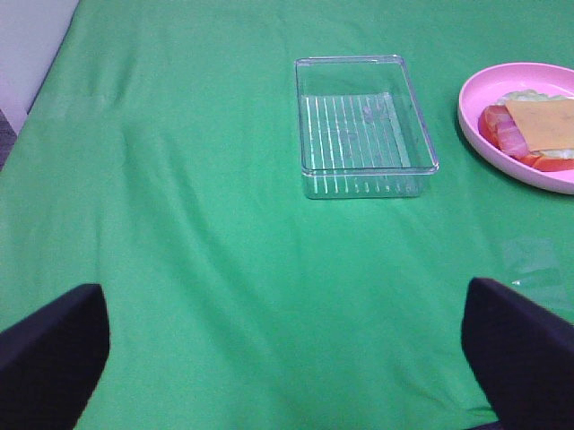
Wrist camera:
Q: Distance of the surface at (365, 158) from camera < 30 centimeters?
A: No.
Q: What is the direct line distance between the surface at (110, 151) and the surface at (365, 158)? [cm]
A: 28.9 centimeters.
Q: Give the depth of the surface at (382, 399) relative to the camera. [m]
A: 0.339 meters.
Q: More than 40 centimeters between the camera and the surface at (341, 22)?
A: Yes.
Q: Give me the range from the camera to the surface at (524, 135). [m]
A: 0.485 meters.
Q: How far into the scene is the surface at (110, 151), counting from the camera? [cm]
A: 50.6 centimeters.
